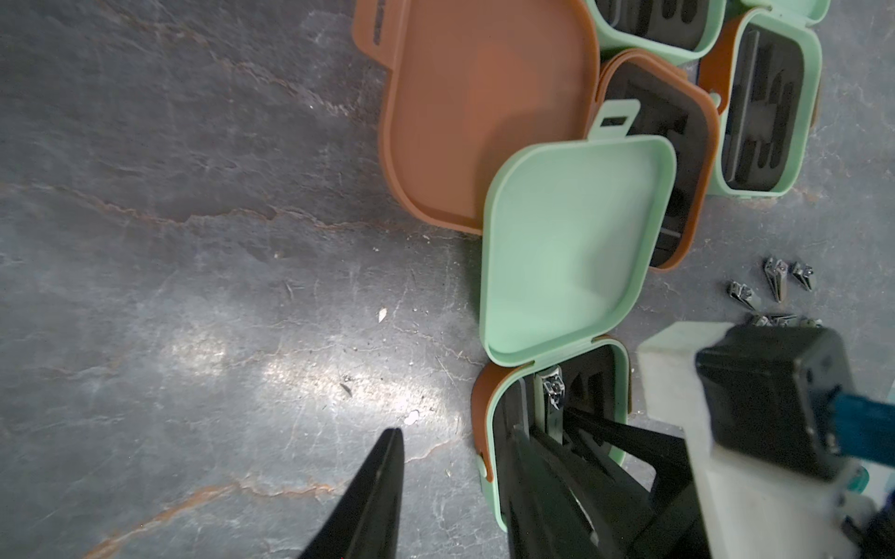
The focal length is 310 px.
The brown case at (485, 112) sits 119 millimeters from the gripper's fingertips.
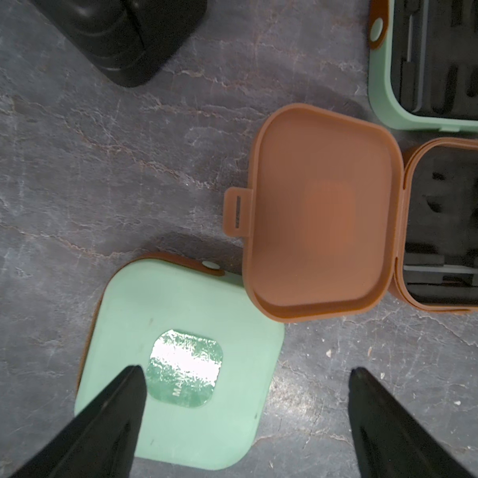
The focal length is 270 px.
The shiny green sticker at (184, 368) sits 70 millimeters from the gripper's fingertips.
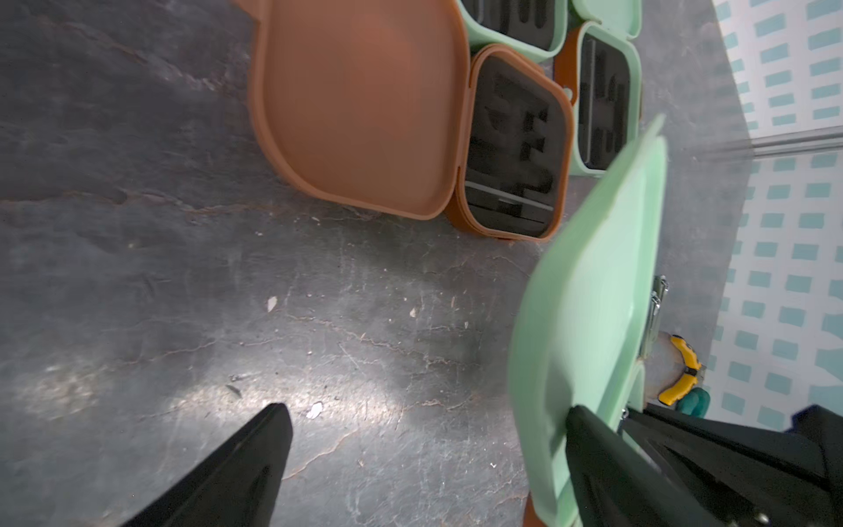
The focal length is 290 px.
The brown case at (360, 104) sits 117 millimeters from the gripper's fingertips.
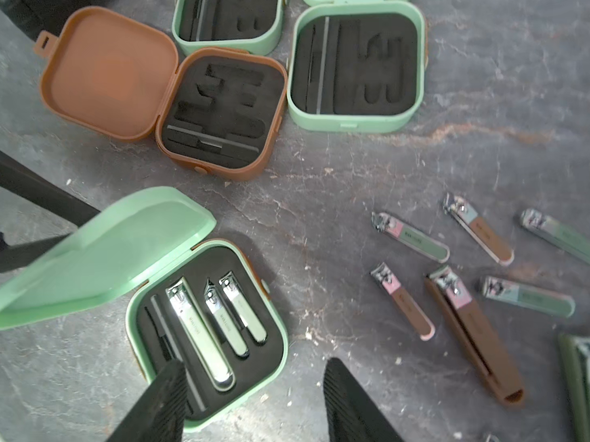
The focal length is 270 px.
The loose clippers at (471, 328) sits 169 millimeters from the gripper's fingertips.
